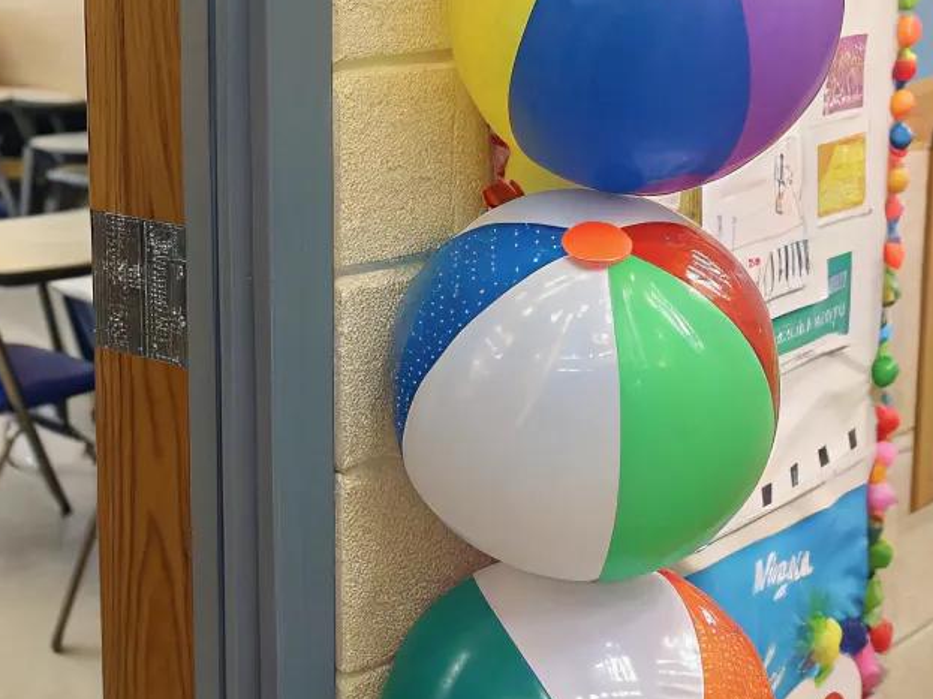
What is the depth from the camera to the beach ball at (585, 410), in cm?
118.8
